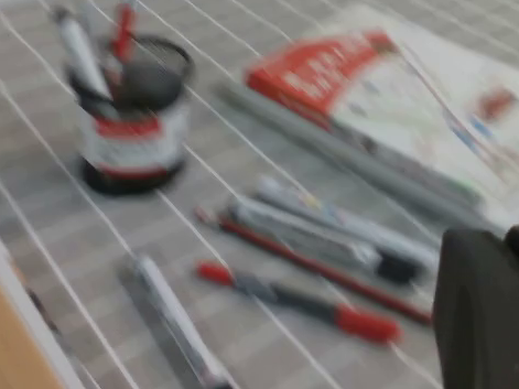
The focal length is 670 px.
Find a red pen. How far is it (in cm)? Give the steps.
Pixel: (361, 324)
Edges: (196, 271), (398, 335)
Apparent size = √((398 − 196)² + (335 − 271)²) = 212 px
Real size ≈ 13.5 cm
Distance = focal length × real size ÷ apparent size = 670 × 13.5 ÷ 212 = 42.7 cm
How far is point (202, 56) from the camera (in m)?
0.655
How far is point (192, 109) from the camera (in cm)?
59.0
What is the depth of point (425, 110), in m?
0.555
